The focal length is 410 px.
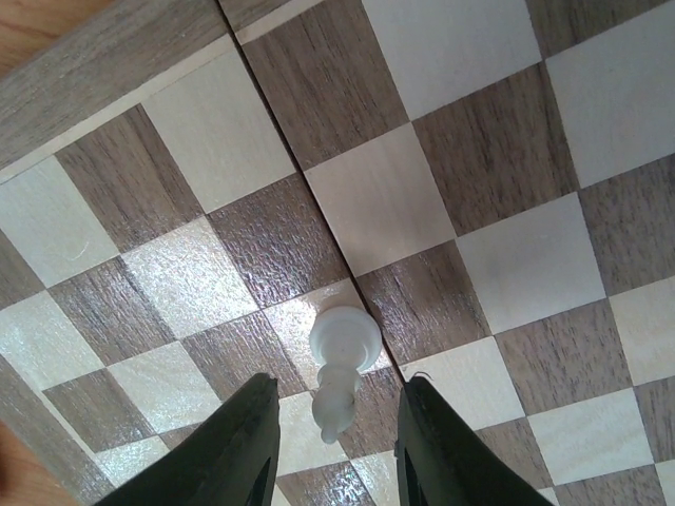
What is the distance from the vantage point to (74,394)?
141 mm

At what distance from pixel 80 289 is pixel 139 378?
35 millimetres

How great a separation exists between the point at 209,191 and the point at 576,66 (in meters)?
0.089

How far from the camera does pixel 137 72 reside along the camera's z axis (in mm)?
96

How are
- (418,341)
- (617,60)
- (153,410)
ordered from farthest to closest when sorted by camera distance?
(153,410)
(418,341)
(617,60)

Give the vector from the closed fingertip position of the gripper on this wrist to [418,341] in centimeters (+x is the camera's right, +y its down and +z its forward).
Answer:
(2.1, -0.9, 2.0)

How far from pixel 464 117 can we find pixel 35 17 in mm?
125

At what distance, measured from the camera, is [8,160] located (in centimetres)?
10.9

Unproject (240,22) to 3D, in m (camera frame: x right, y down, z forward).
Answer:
(-0.021, -0.051, 0.090)

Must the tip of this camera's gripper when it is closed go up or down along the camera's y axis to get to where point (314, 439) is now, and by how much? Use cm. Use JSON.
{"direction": "down", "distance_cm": 2.7}

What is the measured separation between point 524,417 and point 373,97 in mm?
101

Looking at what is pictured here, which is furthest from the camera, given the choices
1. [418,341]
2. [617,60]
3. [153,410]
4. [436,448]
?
[153,410]

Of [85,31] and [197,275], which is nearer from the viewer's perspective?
[85,31]

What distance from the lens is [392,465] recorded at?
0.442 ft

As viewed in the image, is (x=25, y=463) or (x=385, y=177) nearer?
(x=385, y=177)

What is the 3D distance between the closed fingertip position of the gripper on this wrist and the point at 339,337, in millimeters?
17

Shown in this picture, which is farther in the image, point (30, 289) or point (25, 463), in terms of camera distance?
point (25, 463)

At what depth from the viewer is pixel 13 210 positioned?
0.115 metres

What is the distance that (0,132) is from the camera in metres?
0.106

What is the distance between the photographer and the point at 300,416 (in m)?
0.132

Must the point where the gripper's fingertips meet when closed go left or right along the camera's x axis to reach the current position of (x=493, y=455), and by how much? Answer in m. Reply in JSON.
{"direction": "right", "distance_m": 0.021}

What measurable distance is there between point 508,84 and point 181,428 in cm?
14.2

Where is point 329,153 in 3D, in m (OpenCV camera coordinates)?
(-0.002, -0.024, 0.099)

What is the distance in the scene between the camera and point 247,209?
4.19 inches

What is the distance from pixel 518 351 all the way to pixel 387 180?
6.0 cm

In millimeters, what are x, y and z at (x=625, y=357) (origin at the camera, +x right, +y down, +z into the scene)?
(78, 29, 111)

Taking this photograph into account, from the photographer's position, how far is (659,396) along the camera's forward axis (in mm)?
115
